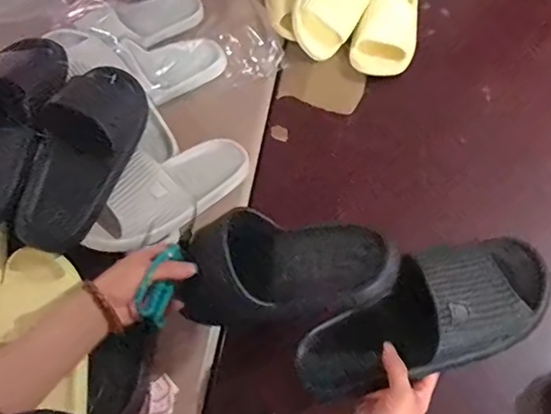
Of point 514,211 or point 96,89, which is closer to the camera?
point 96,89

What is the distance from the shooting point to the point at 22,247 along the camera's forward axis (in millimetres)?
622

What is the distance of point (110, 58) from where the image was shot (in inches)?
31.23

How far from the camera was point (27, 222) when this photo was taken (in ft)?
2.032

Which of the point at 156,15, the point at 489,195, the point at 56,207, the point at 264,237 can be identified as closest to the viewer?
the point at 264,237

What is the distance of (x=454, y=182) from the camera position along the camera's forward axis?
782 mm

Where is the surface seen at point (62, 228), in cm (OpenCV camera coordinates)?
(-25.9, 2.6, 61.6)

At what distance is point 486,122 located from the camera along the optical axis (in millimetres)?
814

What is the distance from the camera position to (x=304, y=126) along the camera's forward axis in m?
0.823

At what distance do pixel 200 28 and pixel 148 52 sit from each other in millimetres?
96

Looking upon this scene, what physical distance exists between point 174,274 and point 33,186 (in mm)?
236

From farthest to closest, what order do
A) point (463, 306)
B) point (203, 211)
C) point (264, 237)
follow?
point (203, 211) → point (264, 237) → point (463, 306)

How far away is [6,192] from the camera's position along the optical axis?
623mm

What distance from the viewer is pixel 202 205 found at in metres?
0.695

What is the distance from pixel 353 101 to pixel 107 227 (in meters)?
0.445

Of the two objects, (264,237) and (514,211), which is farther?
(514,211)

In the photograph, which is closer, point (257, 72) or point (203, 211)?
point (203, 211)

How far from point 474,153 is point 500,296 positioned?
364mm

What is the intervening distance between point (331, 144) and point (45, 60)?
0.428 metres

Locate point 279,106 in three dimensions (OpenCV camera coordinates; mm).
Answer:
(7, -164, 827)

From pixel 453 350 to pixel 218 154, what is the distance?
1.371 feet

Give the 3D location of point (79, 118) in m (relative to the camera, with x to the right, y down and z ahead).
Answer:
(-0.242, -0.109, 0.625)

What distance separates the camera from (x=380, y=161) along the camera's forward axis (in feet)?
2.632
